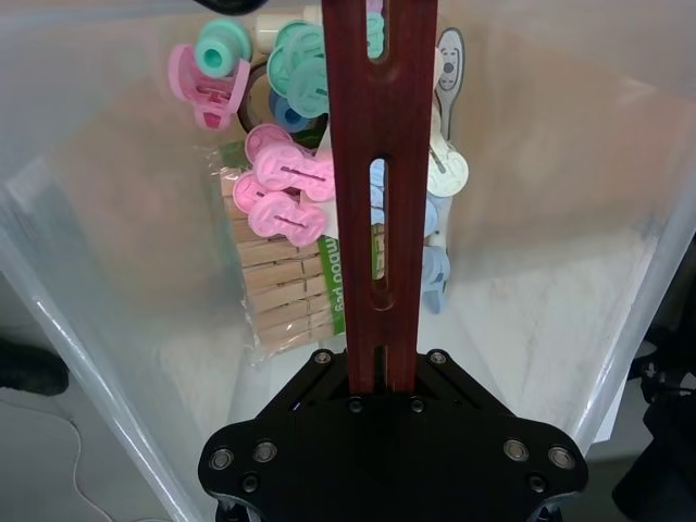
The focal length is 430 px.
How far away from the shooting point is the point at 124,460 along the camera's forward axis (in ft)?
4.06

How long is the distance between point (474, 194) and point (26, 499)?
1.58 metres

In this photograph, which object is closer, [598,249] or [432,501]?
[432,501]

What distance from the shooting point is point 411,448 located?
0.360ft

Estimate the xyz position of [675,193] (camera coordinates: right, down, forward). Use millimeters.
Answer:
(333, -69, 427)

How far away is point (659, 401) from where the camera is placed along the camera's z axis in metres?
0.91

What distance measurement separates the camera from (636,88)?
0.36 m

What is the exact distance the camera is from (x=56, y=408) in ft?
3.65

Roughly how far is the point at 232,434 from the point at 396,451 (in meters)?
0.04

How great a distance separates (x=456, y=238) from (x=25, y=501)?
1552 millimetres

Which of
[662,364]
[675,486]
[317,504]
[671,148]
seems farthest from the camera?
[662,364]

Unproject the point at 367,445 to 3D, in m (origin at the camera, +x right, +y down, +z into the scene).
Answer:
(0.006, 0.048, 0.111)

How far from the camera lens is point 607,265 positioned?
1.439ft

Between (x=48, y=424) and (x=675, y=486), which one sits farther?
(x=48, y=424)

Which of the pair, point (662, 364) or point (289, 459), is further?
point (662, 364)

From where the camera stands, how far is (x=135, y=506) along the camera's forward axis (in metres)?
1.34

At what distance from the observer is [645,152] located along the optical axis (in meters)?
0.40

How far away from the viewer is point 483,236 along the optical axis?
0.41 meters

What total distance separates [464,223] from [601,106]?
0.15 metres

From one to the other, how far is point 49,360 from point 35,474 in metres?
0.45

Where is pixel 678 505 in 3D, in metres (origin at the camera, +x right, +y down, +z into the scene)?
(0.670, 0.491, 0.856)

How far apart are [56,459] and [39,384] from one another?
0.34m

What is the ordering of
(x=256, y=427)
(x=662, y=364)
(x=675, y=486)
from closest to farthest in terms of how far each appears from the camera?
1. (x=256, y=427)
2. (x=675, y=486)
3. (x=662, y=364)
